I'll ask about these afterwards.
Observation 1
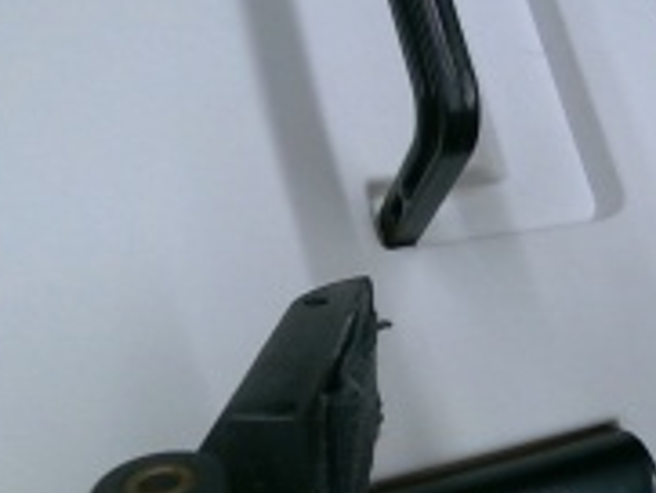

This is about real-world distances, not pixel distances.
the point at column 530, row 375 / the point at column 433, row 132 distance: 5.5 centimeters.
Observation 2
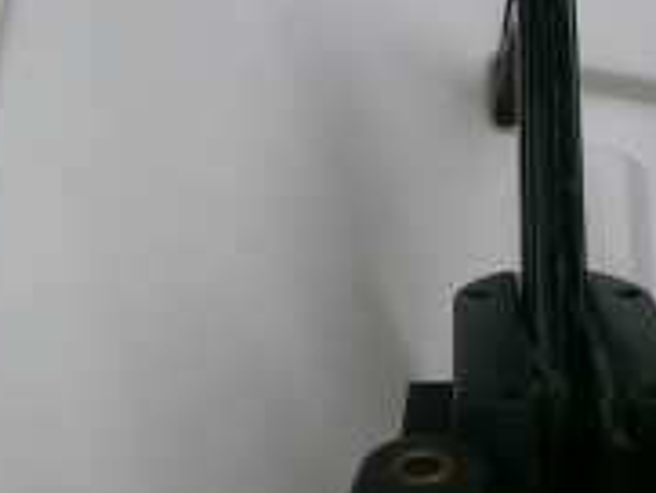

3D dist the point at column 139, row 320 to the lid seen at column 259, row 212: 3.4 centimeters.
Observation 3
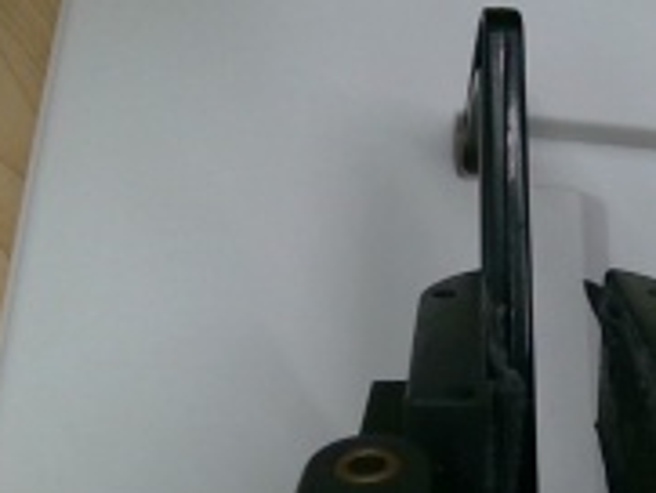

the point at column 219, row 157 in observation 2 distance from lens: 17.7 centimeters.
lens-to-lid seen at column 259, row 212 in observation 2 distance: 17.4 centimeters.
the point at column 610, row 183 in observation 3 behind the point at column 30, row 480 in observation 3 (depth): 3.4 centimeters.
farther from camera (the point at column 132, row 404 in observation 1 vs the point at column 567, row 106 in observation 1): The point at column 567, row 106 in observation 1.
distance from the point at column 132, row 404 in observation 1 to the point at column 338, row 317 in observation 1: 7.1 centimeters.
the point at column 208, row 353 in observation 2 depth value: 16.1 centimeters.
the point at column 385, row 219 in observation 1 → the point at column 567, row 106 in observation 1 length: 5.8 centimeters.
